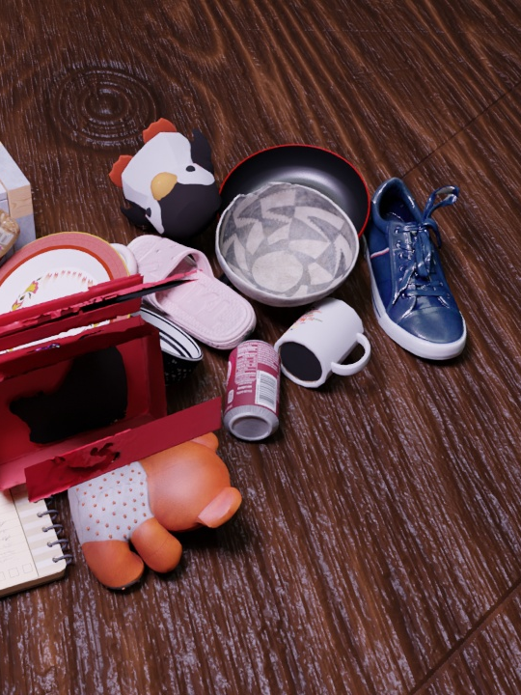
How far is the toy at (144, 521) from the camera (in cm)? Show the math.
Edge pixels: (84, 559), (240, 493)
Actual span across the view ≈ 17.9 cm
Span in pixels = √((240 - 84)² + (559 - 493)²) = 169 px
Focal length ≈ 890 px
Depth = focal length · actual span / span in pixels = 890 · 17.9 / 169 = 94.3 cm
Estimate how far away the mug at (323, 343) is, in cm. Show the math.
Edge pixels: (279, 359), (363, 327)
Actual span across the view ≈ 10.9 cm
Span in pixels = √((363 - 279)² + (359 - 327)²) = 90 px
Depth = focal length · actual span / span in pixels = 890 · 10.9 / 90 = 107.8 cm
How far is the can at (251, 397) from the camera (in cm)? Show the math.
Edge pixels: (253, 339), (251, 441)
Actual span across the view ≈ 12.1 cm
Span in pixels = √((253 - 251)² + (441 - 339)²) = 102 px
Depth = focal length · actual span / span in pixels = 890 · 12.1 / 102 = 105.6 cm
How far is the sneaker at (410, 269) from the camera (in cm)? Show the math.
Edge pixels: (401, 179), (411, 353)
Actual span across the view ≈ 22.9 cm
Span in pixels = √((411 - 401)² + (353 - 179)²) = 174 px
Depth = focal length · actual span / span in pixels = 890 · 22.9 / 174 = 117.1 cm
